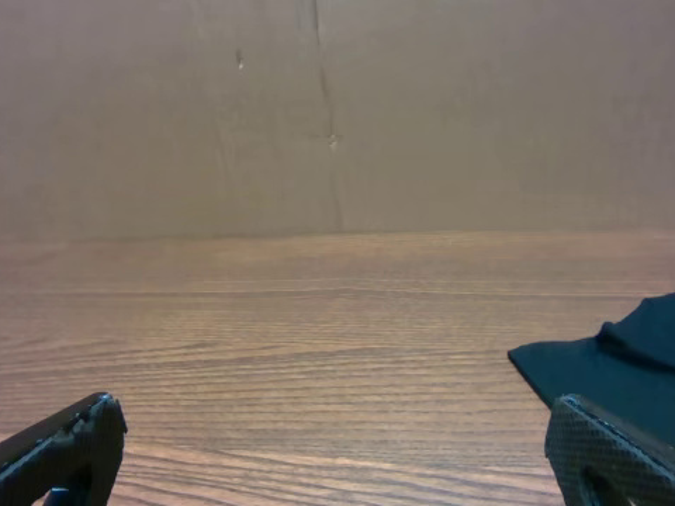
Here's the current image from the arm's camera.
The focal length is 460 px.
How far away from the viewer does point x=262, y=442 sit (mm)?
327 mm

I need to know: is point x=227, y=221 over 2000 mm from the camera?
no

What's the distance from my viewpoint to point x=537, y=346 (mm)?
390 mm

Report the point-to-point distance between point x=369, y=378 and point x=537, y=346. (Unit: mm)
148 mm

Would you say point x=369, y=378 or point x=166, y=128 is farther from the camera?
point x=166, y=128

